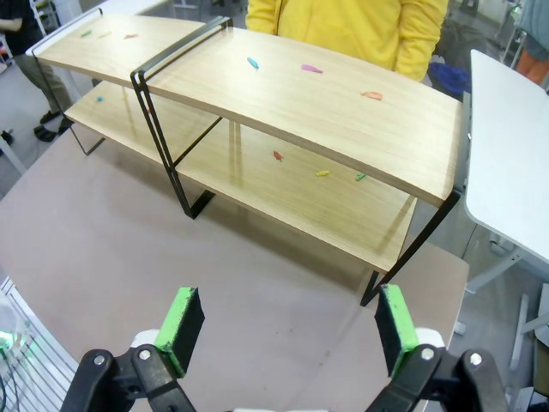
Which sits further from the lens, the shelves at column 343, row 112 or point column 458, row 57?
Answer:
That would be point column 458, row 57.
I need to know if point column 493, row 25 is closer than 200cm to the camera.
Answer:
no
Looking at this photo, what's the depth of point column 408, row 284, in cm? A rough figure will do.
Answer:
Roughly 58cm from the viewpoint.
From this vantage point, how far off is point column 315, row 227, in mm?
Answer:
It's 463mm away.
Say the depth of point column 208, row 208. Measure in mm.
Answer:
Somewhere near 673mm.
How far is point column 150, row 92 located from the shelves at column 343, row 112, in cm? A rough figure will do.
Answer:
Around 25cm, point to point.
